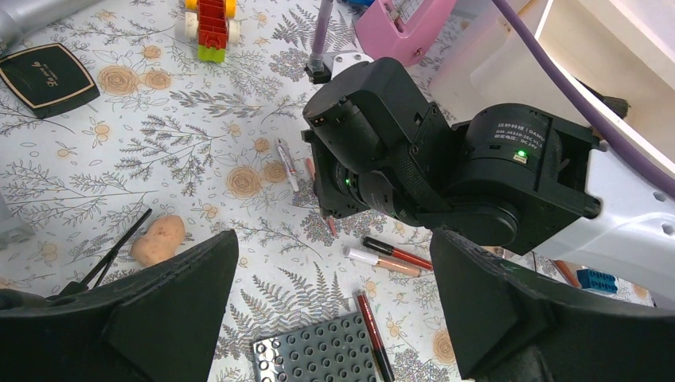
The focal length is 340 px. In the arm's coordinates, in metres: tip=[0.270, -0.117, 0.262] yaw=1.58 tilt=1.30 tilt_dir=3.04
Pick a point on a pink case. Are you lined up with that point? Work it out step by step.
Pink case: at (399, 40)
Spot straight below the gripper: (244, 298)
Offset right in the picture ≈ 0.173 m
Offset up in the picture ≈ 0.372 m
Picture right, in the arm's axes = (cos(yaw), sin(yaw)) = (cos(1.58), sin(1.58)) = (-0.009, 1.000)
Picture up, in the arm's axes = (-sin(yaw), cos(yaw)) = (-1.000, -0.009)
Move = offset right · picture right + offset up · picture up = 0.173 · (-0.009, 1.000) + 0.372 · (-1.000, -0.009) = (-0.374, 0.170) m
New position = tip + move = (0.270, -0.117) + (-0.374, 0.170) = (-0.104, 0.053) m
Distance to move = √((-0.374)² + 0.170²) = 0.411 m
Lined up (within 0.02 m)? 0.411 ≥ 0.02, so no
